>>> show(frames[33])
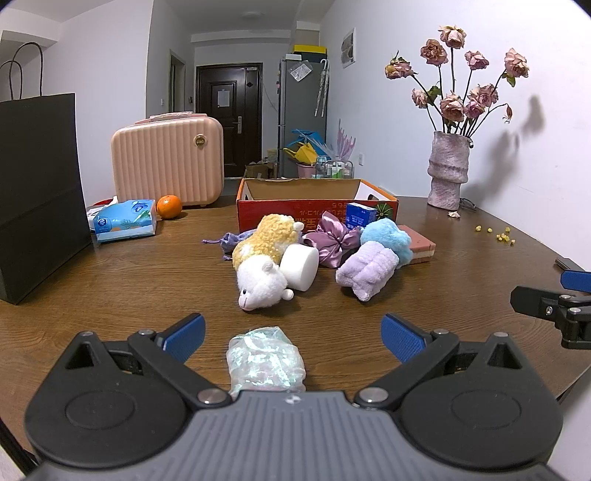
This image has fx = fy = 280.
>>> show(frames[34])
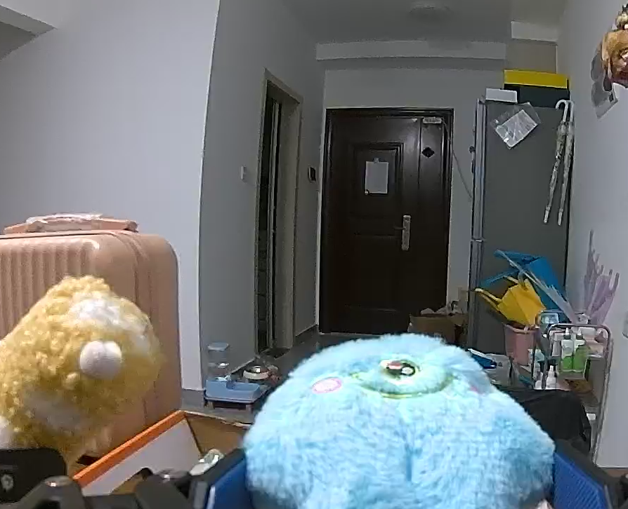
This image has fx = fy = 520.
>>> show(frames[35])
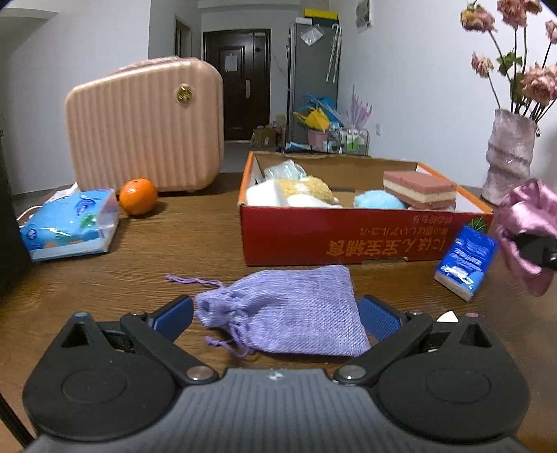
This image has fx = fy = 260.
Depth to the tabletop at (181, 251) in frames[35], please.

29.9 centimeters.

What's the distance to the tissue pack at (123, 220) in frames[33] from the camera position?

48.4 centimeters.

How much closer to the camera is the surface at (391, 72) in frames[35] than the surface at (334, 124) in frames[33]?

136.8 centimeters.

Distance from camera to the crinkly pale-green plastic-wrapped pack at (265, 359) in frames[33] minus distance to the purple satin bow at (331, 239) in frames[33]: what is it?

-23.4 centimeters.

